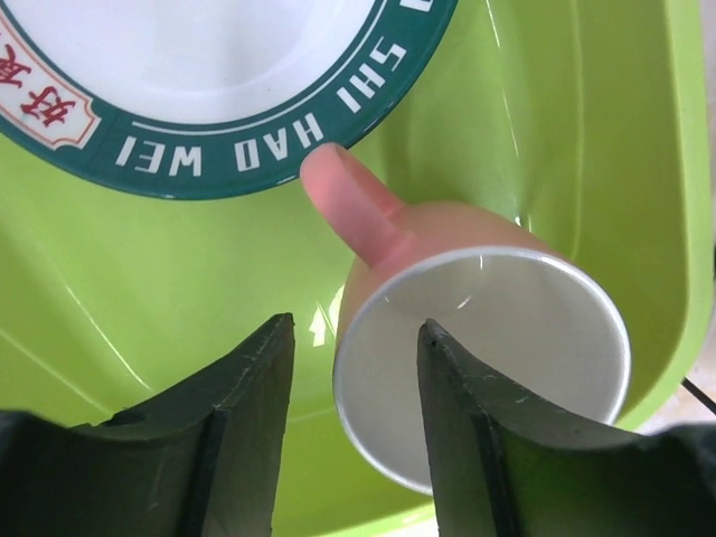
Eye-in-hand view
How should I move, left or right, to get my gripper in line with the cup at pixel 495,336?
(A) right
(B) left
A
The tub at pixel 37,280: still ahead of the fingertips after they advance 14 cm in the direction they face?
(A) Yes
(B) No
B
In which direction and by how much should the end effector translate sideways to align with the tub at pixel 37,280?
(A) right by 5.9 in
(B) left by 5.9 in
B
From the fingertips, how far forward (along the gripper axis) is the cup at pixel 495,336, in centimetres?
2.2 cm
